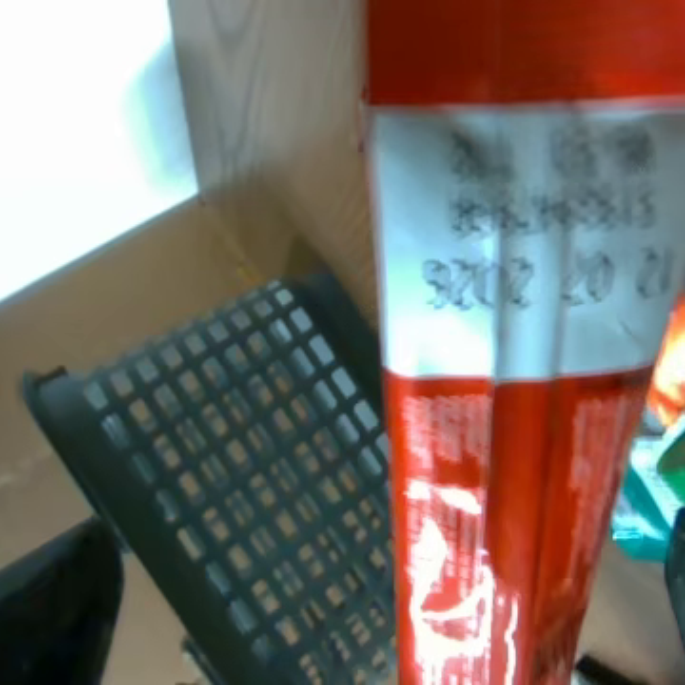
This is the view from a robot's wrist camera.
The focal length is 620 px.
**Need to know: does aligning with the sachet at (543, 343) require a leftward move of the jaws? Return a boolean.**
false

